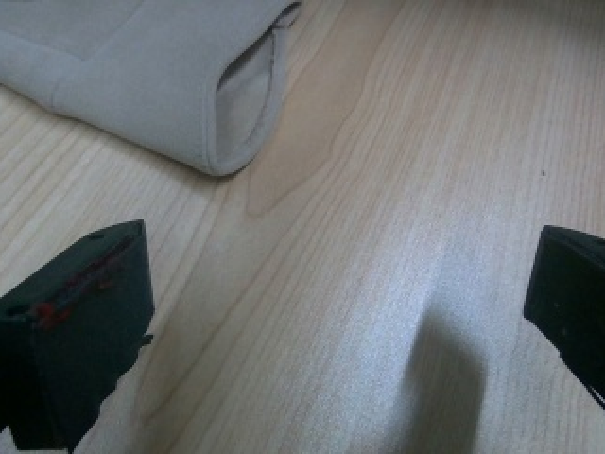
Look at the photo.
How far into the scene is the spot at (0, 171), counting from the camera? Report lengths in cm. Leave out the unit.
11.8

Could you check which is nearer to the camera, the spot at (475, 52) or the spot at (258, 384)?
spot at (258, 384)

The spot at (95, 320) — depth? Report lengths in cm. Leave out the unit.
6.7

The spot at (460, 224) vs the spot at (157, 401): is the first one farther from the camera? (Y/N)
Y

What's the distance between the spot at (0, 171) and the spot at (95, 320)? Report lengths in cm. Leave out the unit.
8.0

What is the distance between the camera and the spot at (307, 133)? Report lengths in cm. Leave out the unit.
13.7

